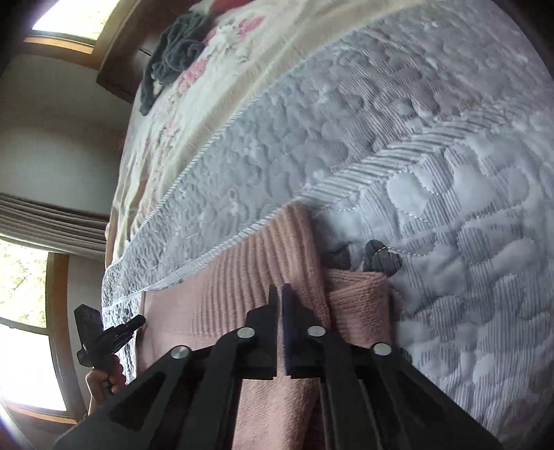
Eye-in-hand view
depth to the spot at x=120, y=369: 281 mm
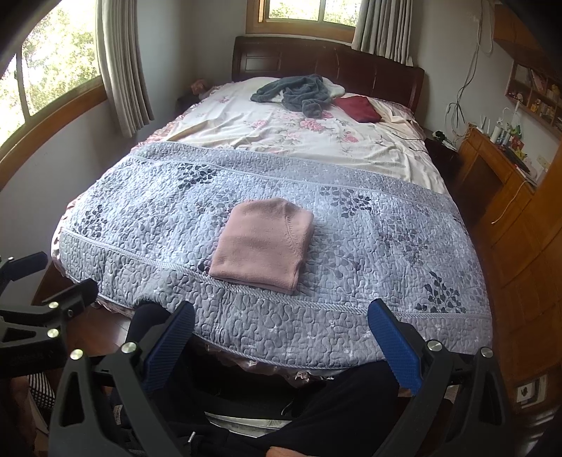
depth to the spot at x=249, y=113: 1207 mm
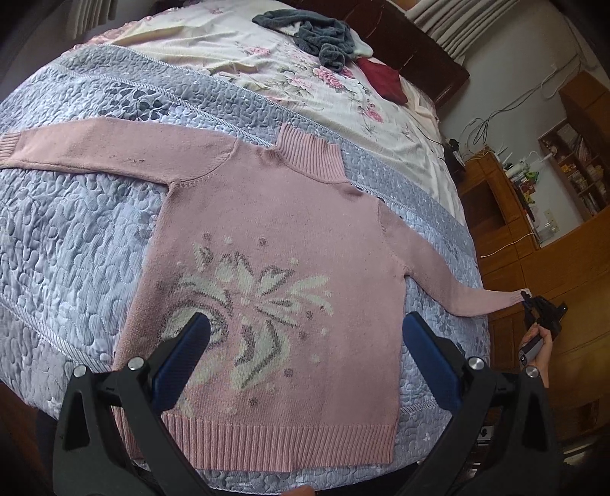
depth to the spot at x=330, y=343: 324 mm
